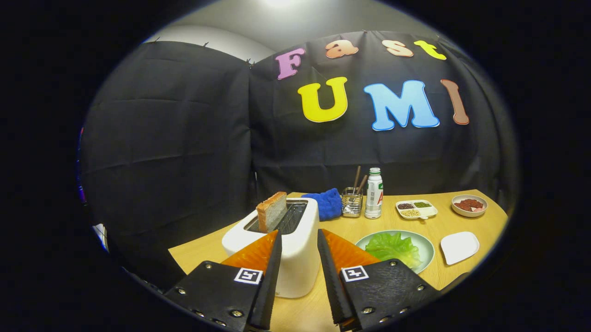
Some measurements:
Prompt: Does point 194,130 appear deeper in the image than the green lettuce leaf at 392,246? Return JSON.
Response: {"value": true}

Prompt: Estimate the true distance between the green lettuce leaf at 392,246 and point 194,130. [centimetres] Return JSON.
Response: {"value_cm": 108.3}

Prompt: Between point 416,244 and point 232,204, which is nearer the lens? Return JSON.
Response: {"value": "point 416,244"}

Prompt: If you measured from the camera, would point 411,257 or point 263,91 be closer? Return JSON.
Response: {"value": "point 411,257"}

Prompt: i need the depth for point 289,103
[centimetres] Return JSON.
Response: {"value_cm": 87.9}

